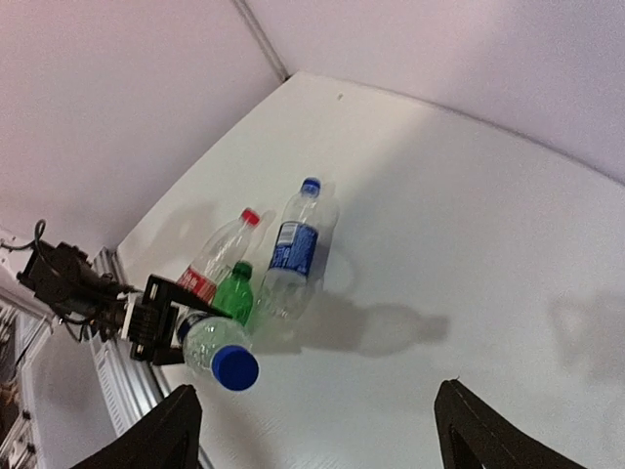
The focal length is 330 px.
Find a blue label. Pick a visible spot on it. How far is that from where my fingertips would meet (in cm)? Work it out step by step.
Where the fingertips would meet: pixel (318, 405), depth ≈ 9.3 cm
Blue label: pixel (296, 243), depth ≈ 47.0 cm
Ahead = object depth - fingertip depth = 47.0 - 9.3 = 37.7 cm
Right of the fingertips ≈ -2.6 cm
Down from the fingertips ≈ -3.8 cm
Distance = √(ahead² + right² + down²) = √(37.7² + (-2.6)² + (-3.8)²) = 38.0 cm
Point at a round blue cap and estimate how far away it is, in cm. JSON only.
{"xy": [235, 365], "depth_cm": 19.1}
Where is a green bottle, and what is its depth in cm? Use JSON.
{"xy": [232, 298], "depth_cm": 49.0}
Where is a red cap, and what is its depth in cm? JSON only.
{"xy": [250, 217], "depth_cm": 57.9}
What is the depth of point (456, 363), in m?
0.343
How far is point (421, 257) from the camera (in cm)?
43.5
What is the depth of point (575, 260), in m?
0.334
